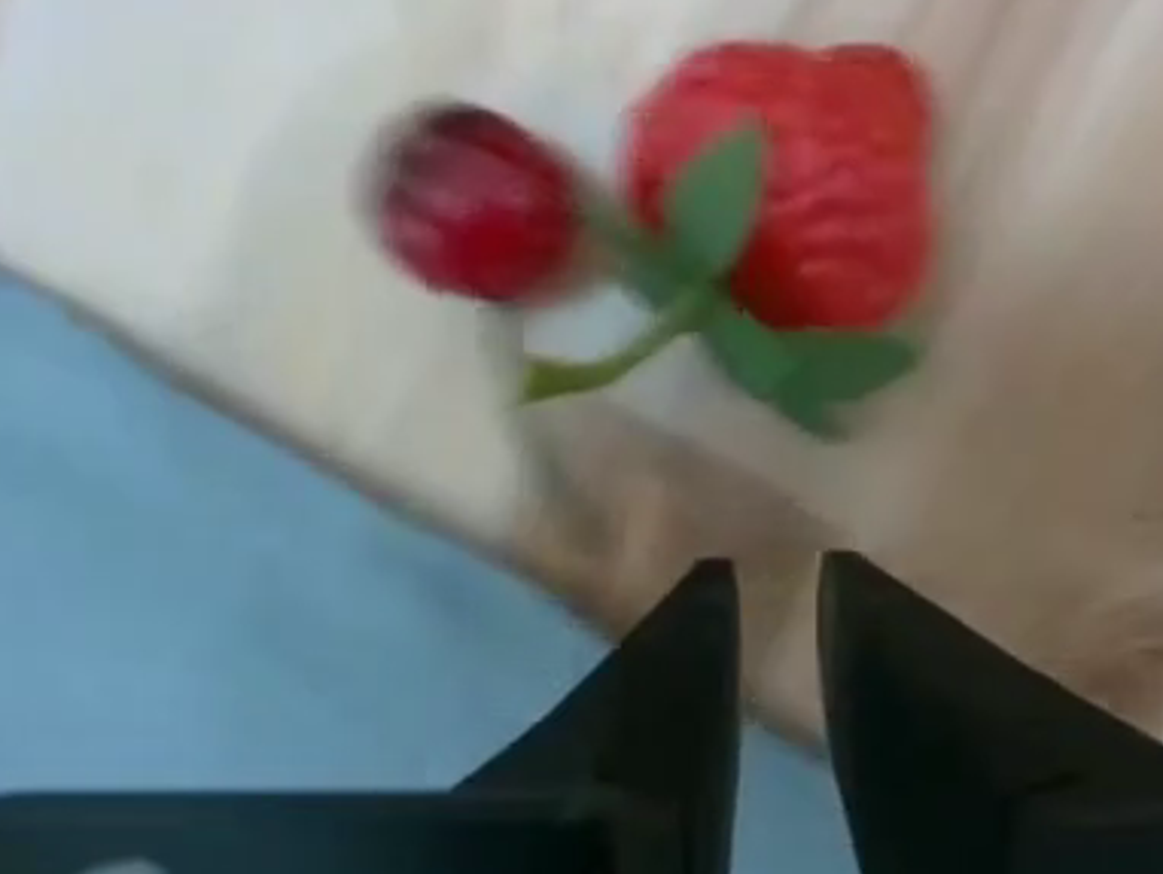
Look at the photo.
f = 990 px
Q1. Suppose wrapping paper unrolled sideways across the frame reached the red strawberry near <796, 175> first and the dark red cherry near <482, 199> second. Which edge, right or left, did it start at? Answer in JSON.
A1. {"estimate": "right"}

Q2. Which side edge, right or left, could the red strawberry near <796, 175> reach with the shorter sideways trip? Answer in JSON.
A2. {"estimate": "right"}

